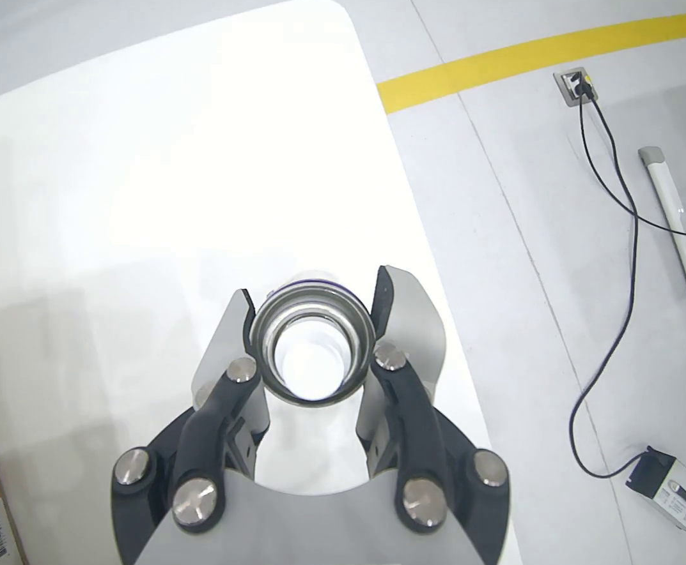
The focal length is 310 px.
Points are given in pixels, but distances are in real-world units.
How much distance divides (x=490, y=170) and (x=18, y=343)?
0.97 metres

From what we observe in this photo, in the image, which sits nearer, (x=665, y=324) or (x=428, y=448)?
(x=428, y=448)

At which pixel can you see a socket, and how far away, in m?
[569, 85], 0.903 m

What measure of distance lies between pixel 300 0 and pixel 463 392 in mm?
314

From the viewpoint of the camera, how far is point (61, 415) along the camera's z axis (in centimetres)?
19.7

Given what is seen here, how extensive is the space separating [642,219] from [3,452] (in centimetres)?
134.4

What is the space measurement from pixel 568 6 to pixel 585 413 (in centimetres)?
129.1

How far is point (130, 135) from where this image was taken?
0.21m

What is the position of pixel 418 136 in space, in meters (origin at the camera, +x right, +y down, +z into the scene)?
(0.208, -0.401, 0.841)

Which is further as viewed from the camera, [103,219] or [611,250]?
[611,250]

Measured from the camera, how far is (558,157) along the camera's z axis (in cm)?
87.2

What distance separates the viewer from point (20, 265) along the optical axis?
0.20m

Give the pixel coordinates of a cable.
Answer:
[635,234]

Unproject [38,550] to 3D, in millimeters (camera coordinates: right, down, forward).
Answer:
(-214, 190, 191)

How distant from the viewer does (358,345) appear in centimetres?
9.8

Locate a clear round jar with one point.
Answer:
[268, 365]

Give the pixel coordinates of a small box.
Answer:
[677, 497]

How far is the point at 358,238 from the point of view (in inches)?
8.52

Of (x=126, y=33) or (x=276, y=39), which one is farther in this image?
(x=126, y=33)

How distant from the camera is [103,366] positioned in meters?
0.20

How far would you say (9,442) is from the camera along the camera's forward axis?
19.3cm
